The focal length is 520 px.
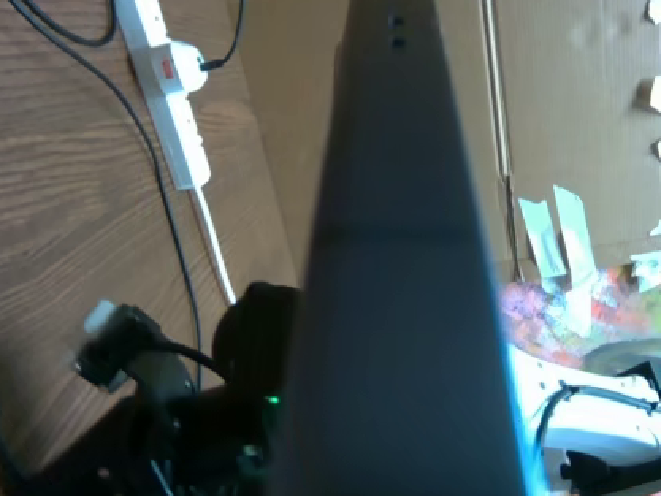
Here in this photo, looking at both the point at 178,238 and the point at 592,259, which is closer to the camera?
the point at 178,238

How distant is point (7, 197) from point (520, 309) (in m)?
0.935

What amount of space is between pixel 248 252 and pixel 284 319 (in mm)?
555

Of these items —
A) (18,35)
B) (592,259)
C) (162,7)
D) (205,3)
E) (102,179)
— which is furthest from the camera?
(592,259)

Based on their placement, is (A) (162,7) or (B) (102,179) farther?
(A) (162,7)

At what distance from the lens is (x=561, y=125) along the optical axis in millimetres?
922

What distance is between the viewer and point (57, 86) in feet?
1.434

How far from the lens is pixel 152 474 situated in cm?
27.8

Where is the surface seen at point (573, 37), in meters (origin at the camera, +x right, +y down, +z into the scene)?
(0.427, -0.372, 0.872)

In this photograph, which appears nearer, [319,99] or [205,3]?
[205,3]

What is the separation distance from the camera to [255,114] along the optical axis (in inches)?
38.58

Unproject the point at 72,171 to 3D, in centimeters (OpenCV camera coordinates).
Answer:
(-20.3, -6.0, 43.5)

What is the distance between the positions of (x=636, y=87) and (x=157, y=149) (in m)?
0.820

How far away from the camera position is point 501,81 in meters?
0.911

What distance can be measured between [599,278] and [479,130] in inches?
15.86

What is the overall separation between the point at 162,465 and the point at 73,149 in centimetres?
27.7

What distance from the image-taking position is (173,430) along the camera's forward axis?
299mm

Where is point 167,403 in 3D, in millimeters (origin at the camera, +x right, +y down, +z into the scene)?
(-94, 91, 309)

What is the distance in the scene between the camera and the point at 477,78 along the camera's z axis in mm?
914

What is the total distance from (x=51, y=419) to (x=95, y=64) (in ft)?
1.019

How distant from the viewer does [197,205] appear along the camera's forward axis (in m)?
0.650

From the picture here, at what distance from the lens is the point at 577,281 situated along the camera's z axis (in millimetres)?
1019

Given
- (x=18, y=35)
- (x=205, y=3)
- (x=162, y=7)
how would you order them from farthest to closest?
(x=205, y=3), (x=162, y=7), (x=18, y=35)
